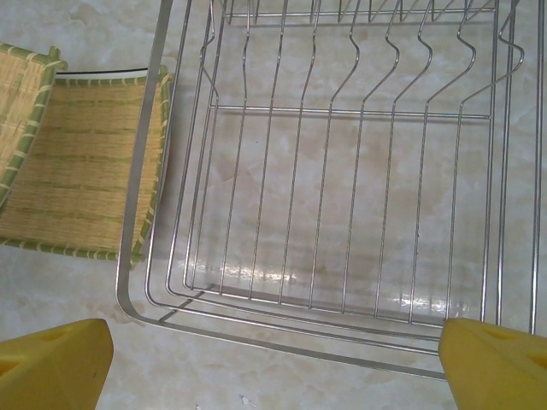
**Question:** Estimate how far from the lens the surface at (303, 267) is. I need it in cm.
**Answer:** about 34.7 centimeters

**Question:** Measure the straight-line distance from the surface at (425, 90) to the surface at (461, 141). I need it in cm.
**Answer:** about 6.5 centimeters

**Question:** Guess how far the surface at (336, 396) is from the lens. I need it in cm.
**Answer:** about 32.3 centimeters

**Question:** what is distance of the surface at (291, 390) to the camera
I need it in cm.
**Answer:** about 33.2 centimeters

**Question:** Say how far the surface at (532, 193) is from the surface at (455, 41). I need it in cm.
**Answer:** about 17.2 centimeters

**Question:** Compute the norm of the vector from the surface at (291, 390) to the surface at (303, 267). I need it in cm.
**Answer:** about 12.2 centimeters

